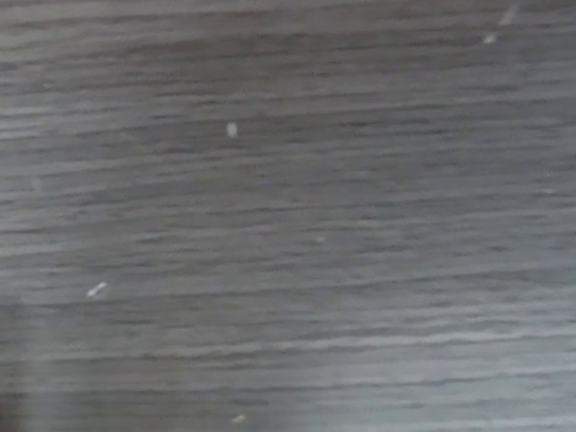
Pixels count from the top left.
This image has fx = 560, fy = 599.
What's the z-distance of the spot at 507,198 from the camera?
It's about 12.9 centimetres away.
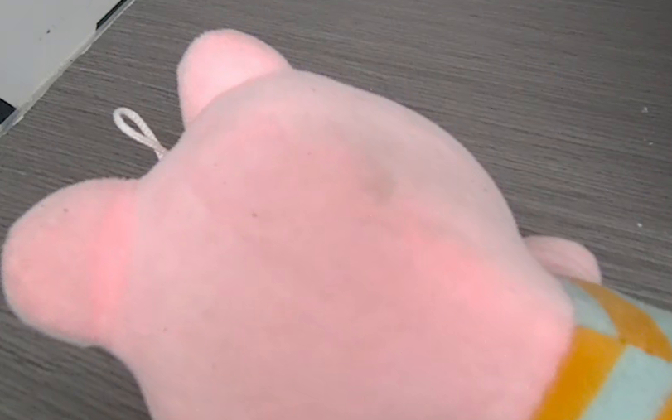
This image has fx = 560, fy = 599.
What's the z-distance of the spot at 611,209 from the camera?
It's about 23.1 centimetres away.
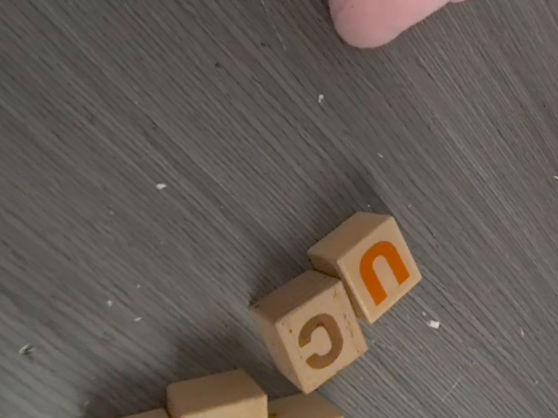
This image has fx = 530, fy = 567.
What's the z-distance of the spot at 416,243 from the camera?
It's about 24.1 centimetres away.
